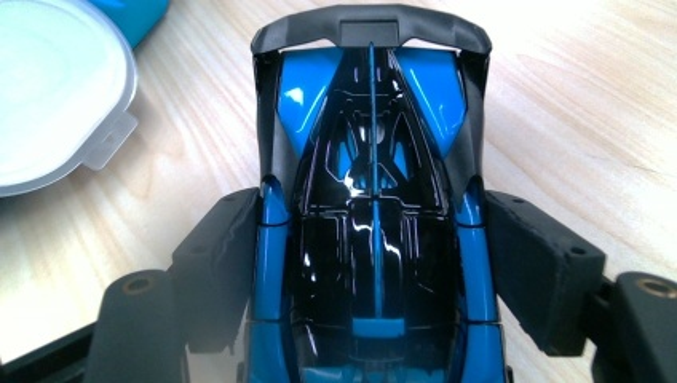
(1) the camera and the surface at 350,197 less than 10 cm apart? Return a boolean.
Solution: true
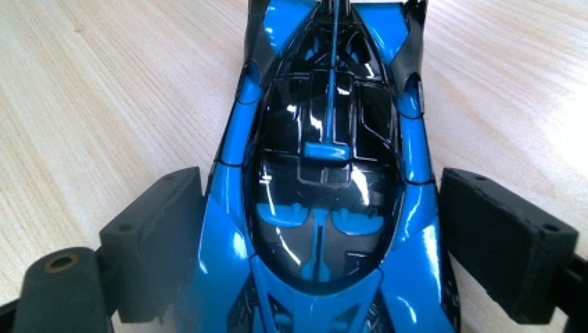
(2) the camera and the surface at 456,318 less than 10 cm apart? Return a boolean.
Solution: true
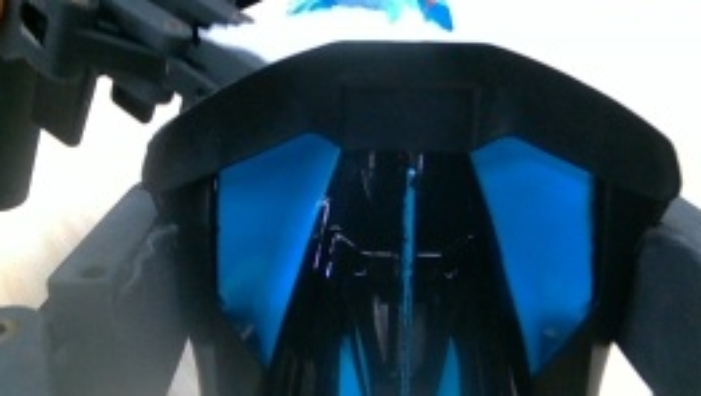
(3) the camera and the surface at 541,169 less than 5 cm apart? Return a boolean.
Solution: false
